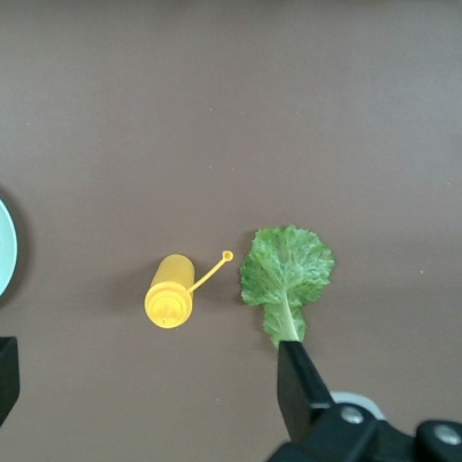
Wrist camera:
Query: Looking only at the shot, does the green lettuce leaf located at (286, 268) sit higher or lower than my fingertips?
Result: Higher.
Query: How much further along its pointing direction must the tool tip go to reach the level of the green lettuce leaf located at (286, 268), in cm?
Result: 38.3 centimetres.
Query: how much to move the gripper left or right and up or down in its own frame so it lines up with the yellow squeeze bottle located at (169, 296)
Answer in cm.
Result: 0.2 centimetres to the right, 7.5 centimetres down.
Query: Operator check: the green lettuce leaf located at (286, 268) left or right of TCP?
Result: Right.
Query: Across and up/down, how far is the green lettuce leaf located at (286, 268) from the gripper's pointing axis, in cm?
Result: 14.6 centimetres to the right, 8.4 centimetres down.
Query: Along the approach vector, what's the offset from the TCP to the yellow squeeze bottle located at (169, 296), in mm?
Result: 259 millimetres.
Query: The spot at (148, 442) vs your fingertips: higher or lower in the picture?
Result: Lower.
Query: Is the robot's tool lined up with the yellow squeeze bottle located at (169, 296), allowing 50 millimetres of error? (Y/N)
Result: N.
